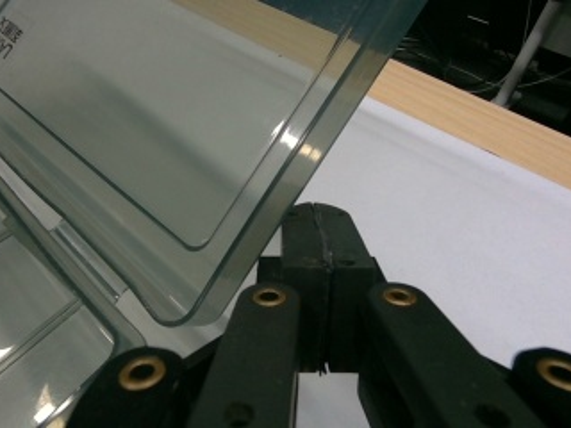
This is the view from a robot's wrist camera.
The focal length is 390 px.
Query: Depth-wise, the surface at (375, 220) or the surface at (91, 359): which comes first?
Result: surface at (91, 359)
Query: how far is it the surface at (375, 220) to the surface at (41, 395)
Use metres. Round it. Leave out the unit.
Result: 0.14
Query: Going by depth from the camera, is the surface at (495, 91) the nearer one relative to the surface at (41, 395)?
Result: No
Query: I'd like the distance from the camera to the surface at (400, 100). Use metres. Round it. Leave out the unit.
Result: 0.28
